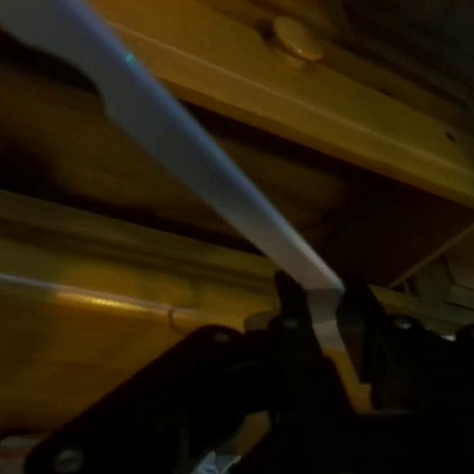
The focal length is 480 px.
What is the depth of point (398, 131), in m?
0.39
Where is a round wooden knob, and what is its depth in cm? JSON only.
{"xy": [296, 41], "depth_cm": 34.9}
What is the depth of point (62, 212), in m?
0.35
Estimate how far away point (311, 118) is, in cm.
34.0
